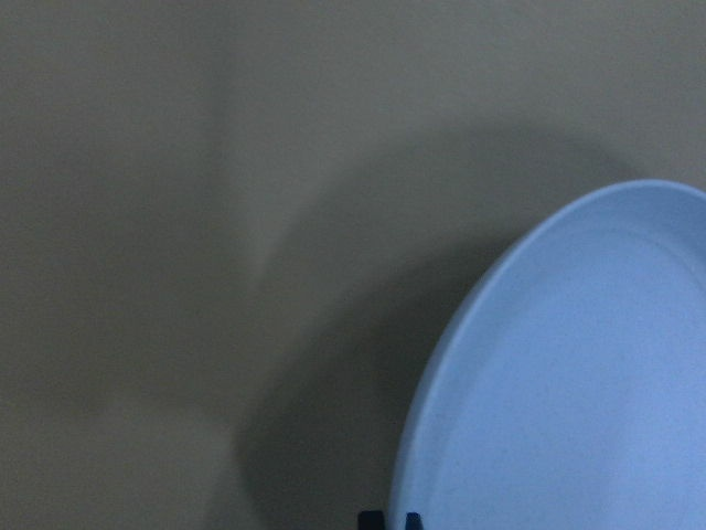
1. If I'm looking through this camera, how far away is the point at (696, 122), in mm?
Approximately 228 mm
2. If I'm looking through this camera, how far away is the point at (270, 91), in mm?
Approximately 167 mm
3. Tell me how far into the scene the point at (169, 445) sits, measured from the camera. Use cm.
Approximately 16.6 cm
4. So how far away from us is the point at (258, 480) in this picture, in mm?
Approximately 176 mm
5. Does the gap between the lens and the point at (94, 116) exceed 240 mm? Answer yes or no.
No
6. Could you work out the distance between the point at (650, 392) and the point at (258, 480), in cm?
Approximately 15.9 cm
